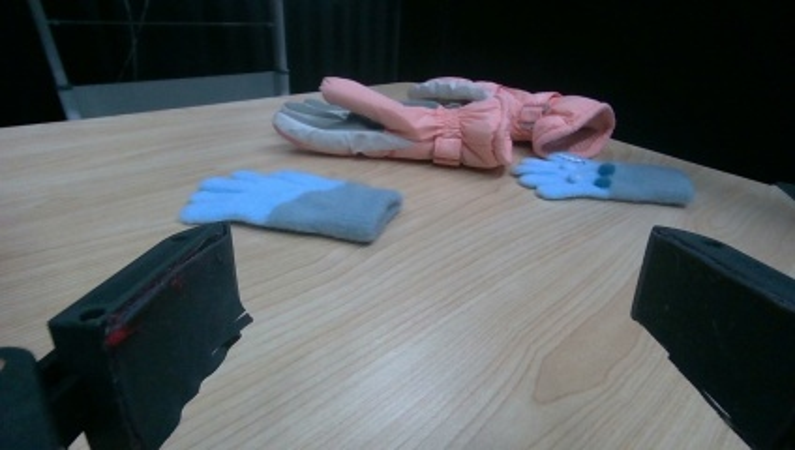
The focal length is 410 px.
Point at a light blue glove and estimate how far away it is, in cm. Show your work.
Location: (565, 177)
Edges: (514, 174), (690, 182)
Size in the image = √((690 - 514)² + (182 - 174)²) = 176 px
Actual size ≈ 13.7 cm
Depth = focal length × actual size / size in the image = 410 × 13.7 / 176 = 31.9 cm
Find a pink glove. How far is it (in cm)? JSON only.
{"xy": [565, 122], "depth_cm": 36.4}
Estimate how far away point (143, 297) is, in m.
0.064
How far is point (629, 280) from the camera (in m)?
0.226
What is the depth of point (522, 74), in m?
0.787
